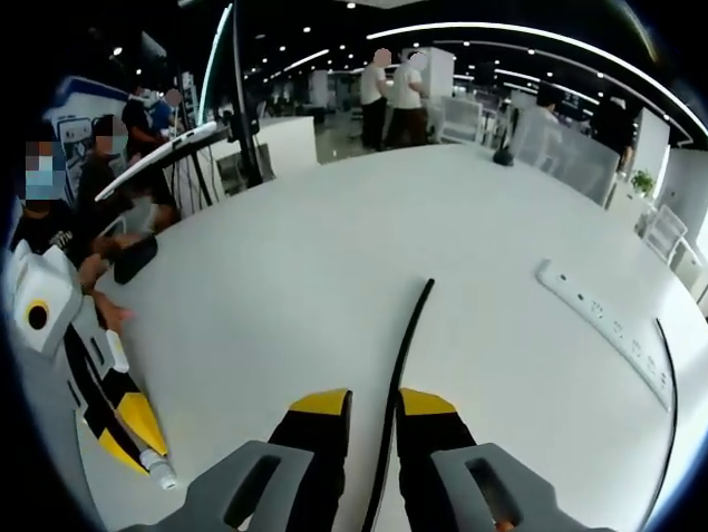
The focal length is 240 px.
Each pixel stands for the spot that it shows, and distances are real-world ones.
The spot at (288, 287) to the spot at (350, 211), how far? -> 15.1 cm
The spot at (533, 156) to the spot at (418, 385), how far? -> 93.4 cm
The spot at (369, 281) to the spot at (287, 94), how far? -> 543.7 cm
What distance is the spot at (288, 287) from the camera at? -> 21.8 cm
